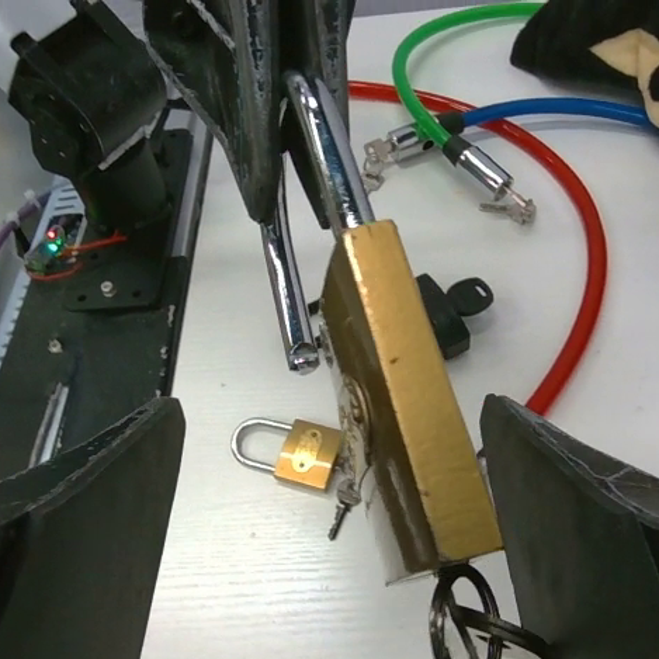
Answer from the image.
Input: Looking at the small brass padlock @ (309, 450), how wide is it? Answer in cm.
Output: It measures about 3 centimetres.
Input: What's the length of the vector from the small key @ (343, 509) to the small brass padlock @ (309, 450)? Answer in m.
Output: Estimated: 0.04 metres.
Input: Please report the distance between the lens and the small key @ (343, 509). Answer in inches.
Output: The depth is 13 inches.
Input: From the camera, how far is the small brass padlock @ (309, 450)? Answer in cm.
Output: The small brass padlock @ (309, 450) sits about 34 centimetres away.
